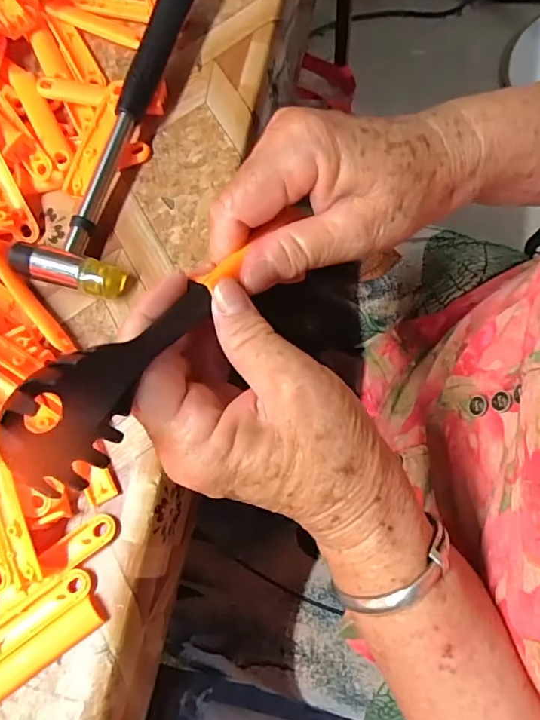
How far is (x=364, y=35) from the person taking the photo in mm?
1398

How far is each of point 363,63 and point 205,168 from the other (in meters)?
1.322

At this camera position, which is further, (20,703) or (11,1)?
(11,1)

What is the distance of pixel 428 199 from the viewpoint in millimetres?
224

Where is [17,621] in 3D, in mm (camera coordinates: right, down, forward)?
(-116, 121, 232)

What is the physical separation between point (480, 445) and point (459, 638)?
0.346 ft

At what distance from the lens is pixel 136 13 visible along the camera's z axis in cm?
33.3

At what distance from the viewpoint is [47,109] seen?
0.308 metres

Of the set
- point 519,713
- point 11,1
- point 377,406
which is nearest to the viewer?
point 519,713

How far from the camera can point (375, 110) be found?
1.389 metres

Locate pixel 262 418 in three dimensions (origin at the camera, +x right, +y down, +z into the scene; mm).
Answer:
(-3, 22, 193)

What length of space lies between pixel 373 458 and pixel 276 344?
0.057 m

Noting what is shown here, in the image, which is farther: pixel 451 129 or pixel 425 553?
pixel 451 129

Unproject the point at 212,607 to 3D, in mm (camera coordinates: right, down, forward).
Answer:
(-42, 181, 369)

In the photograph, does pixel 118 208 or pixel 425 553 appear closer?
pixel 425 553

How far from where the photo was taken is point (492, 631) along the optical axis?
0.650ft

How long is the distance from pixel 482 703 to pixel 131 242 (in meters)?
0.269

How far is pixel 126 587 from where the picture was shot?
238 millimetres

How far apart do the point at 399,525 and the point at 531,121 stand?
0.625ft

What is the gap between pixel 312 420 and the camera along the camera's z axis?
0.600 feet

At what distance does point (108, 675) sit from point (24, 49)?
37.0 cm

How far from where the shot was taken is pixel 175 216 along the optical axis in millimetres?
288

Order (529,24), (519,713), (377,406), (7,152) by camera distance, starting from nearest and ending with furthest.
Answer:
(519,713)
(7,152)
(377,406)
(529,24)
